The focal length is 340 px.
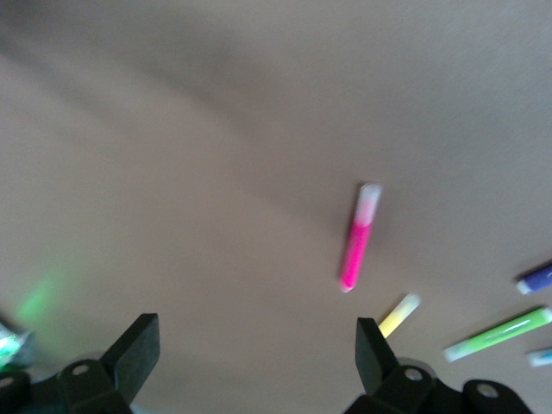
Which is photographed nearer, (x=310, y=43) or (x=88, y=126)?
(x=310, y=43)

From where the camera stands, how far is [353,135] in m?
0.255

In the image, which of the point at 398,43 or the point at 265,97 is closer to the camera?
the point at 398,43

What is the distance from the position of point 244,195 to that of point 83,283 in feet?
0.864

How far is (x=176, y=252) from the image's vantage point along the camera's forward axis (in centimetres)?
35.9

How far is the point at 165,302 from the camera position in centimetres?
42.2

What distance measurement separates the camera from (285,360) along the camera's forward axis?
19.30 inches

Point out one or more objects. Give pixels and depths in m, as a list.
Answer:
- pink marker (359, 237): 0.309 m

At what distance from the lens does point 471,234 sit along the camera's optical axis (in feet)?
1.002

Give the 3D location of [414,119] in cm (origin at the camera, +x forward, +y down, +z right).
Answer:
(24.1, -6.6, 9.9)

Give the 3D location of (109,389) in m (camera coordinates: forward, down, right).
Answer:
(0.092, 0.050, -0.047)

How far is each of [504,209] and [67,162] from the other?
1.261ft

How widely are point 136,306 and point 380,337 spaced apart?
1.275ft

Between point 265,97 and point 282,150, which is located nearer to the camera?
point 265,97

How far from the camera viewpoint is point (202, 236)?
0.341m

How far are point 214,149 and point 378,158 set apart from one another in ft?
0.433

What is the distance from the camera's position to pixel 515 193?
27.3cm

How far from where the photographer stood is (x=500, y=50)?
0.207 m
